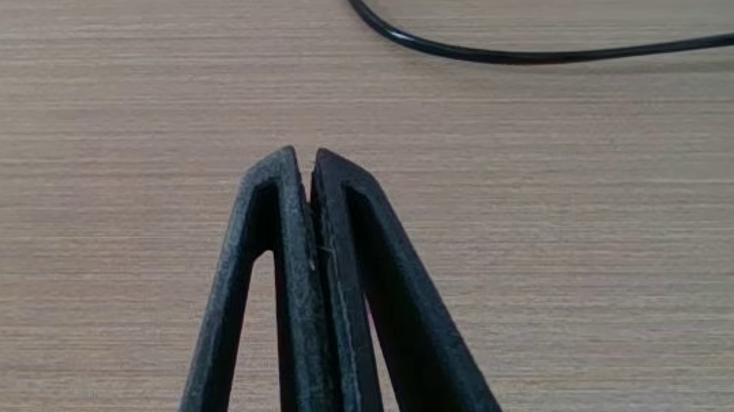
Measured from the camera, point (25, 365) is 23 centimetres away.
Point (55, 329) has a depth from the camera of 24 centimetres.
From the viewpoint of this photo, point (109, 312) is 24 centimetres away.
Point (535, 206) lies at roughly 28 centimetres from the camera.
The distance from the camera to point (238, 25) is 34 centimetres.
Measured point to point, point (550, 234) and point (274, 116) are 10 centimetres apart.
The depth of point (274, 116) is 31 centimetres.
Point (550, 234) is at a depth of 28 centimetres.
